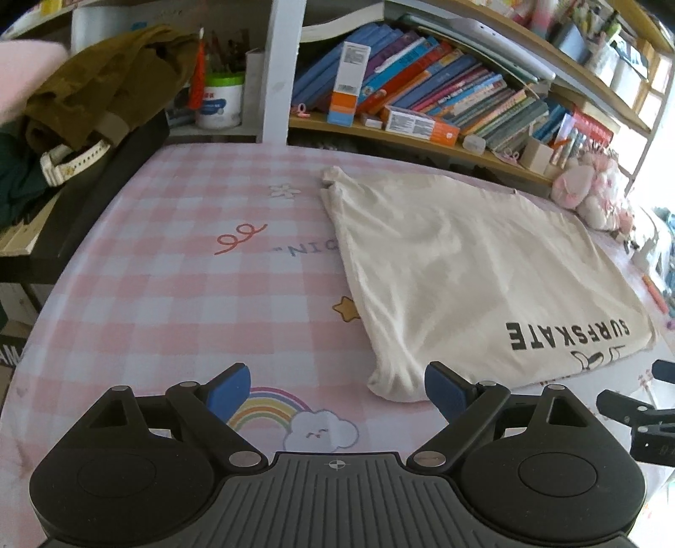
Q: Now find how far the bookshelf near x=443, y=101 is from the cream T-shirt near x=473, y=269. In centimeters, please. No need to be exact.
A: It's about 40 centimeters.
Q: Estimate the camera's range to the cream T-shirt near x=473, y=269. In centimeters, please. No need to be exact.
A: 31 centimeters, roughly.
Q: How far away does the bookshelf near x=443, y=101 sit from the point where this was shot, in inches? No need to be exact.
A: Roughly 20 inches from the viewpoint.
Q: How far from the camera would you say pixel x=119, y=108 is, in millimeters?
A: Approximately 270 millimeters.
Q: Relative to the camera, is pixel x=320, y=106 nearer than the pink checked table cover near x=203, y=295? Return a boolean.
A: false
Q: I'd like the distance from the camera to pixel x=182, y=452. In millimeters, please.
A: Roughly 57 millimeters from the viewpoint.
